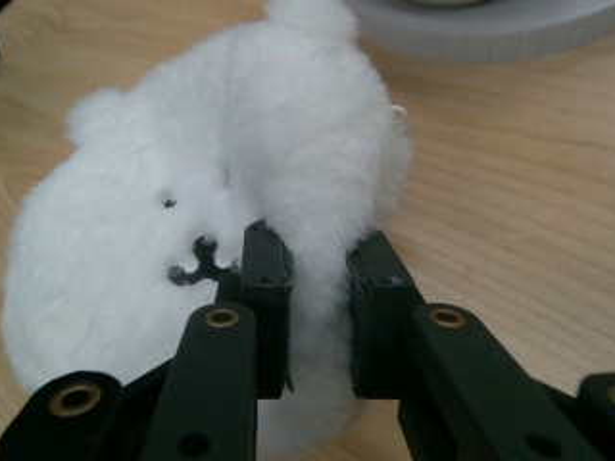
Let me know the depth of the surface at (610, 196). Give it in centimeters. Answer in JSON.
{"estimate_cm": 14.8}

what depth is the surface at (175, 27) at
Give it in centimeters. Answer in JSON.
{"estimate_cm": 26.0}

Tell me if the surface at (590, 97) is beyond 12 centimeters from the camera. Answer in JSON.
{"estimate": true}

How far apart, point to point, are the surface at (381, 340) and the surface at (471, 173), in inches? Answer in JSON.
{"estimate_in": 4.1}

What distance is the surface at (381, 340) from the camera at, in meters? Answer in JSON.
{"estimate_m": 0.080}

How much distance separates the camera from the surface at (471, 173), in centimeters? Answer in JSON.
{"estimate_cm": 16.3}

